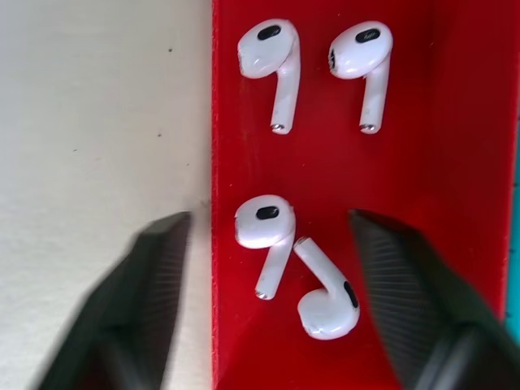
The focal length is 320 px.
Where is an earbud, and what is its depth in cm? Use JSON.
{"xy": [360, 52], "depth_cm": 9.6}
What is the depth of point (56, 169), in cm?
10.9
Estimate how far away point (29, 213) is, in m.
0.11
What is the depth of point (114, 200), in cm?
11.1
